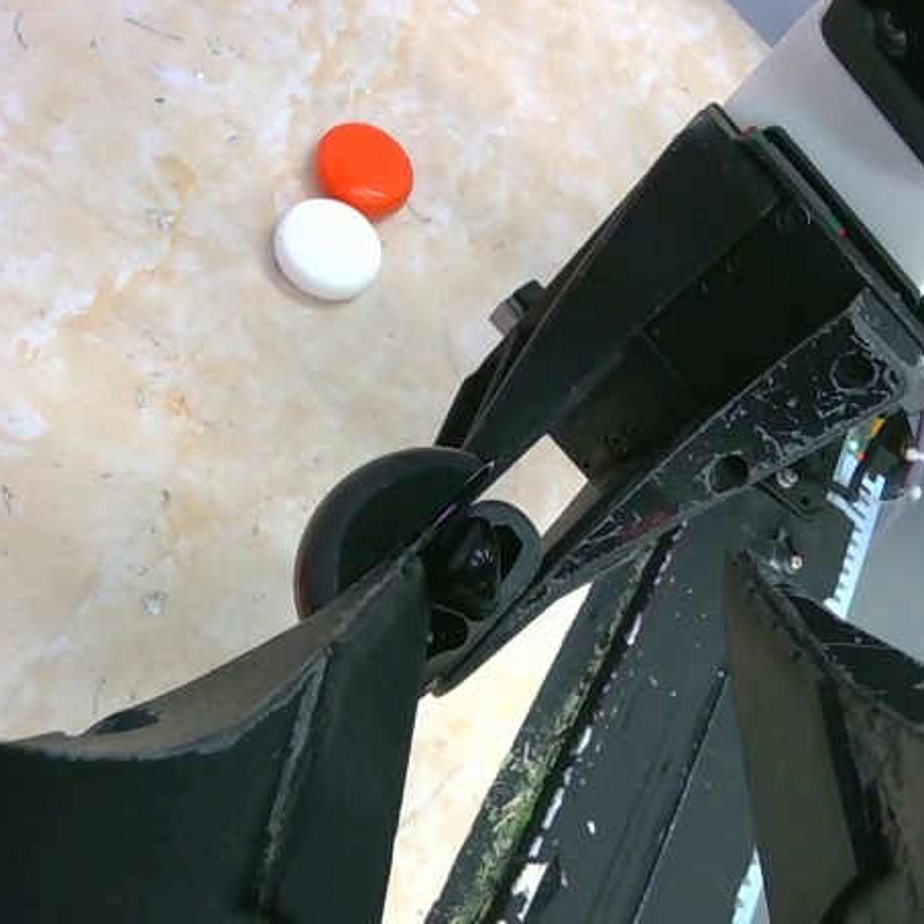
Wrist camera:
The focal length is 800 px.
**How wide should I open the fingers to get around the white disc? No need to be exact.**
49mm

